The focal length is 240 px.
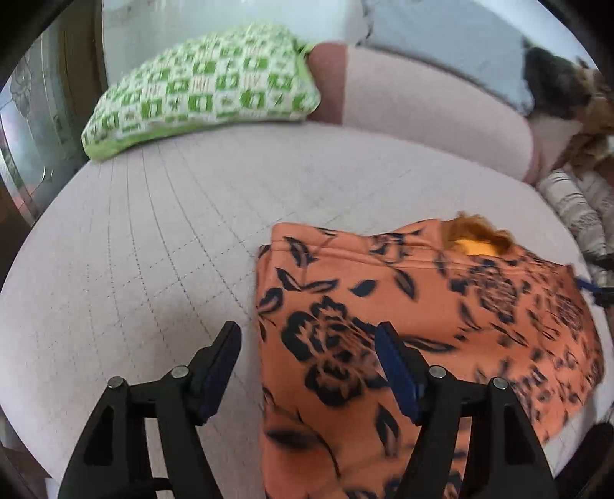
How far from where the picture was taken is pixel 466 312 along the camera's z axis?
160 mm

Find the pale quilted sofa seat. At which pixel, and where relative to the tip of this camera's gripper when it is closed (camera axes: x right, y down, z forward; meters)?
[173,250], offset (-0.127, -0.048, 0.071)

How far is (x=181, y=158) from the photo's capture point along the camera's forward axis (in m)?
0.32

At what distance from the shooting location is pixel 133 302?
16.4cm

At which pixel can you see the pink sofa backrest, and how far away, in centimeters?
[422,100], 40.8 centimeters

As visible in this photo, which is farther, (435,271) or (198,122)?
(198,122)

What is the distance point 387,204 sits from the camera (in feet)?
0.89

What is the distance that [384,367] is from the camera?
0.09 meters

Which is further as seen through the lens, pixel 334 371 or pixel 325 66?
pixel 325 66

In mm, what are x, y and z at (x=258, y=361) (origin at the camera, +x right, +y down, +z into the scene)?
(-32, 66, 149)

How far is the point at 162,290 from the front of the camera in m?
0.17

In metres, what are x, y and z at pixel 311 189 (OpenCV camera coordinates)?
(0.007, -0.088, 0.274)

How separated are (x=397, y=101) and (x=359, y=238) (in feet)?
1.50

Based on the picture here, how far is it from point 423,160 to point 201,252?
0.41 meters

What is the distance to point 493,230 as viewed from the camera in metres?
0.22

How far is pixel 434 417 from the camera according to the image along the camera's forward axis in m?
0.05

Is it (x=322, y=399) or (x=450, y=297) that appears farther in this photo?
(x=450, y=297)

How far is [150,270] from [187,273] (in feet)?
0.14

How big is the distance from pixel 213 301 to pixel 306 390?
10.0cm
